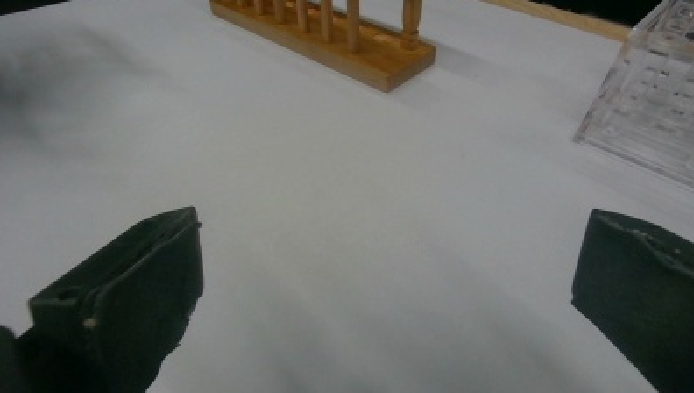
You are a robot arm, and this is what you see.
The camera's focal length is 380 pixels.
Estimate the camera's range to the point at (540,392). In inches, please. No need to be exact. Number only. 6
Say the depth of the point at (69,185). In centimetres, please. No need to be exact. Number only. 23
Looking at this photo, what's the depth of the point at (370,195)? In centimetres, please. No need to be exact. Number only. 22
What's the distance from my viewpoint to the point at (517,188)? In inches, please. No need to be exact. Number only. 9
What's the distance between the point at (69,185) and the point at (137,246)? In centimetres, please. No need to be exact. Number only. 21
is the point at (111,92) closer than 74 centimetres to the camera Yes.
